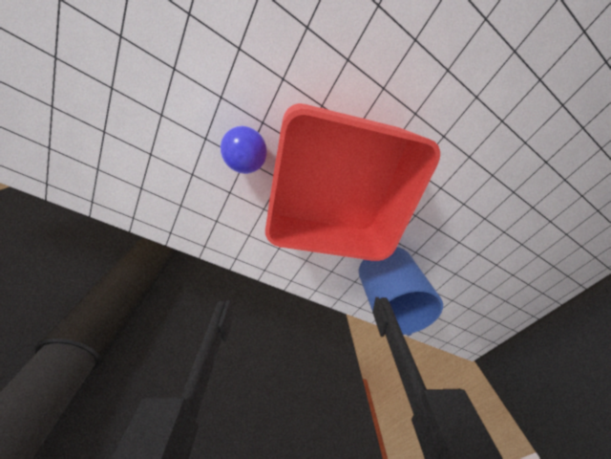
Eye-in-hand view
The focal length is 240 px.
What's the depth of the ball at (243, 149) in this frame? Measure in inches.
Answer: 8.0 inches
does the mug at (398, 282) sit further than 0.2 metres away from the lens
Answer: Yes
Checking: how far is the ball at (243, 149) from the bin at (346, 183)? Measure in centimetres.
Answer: 11.8 centimetres
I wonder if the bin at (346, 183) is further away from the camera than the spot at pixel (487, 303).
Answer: No
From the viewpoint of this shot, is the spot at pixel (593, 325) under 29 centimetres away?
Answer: No
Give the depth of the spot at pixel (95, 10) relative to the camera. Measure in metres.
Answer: 0.183 metres
